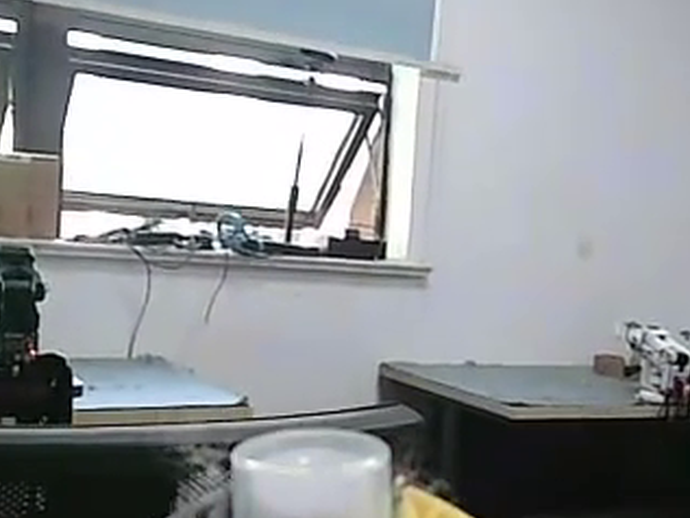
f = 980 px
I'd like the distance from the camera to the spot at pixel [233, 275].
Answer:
224.0 centimeters
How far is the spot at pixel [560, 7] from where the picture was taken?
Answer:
255.4 centimeters
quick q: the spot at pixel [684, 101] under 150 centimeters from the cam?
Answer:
no
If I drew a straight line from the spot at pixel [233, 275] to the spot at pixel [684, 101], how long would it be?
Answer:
135.7 centimeters
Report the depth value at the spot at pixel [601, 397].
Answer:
209.8 centimeters
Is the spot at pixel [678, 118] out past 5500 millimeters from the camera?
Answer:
no
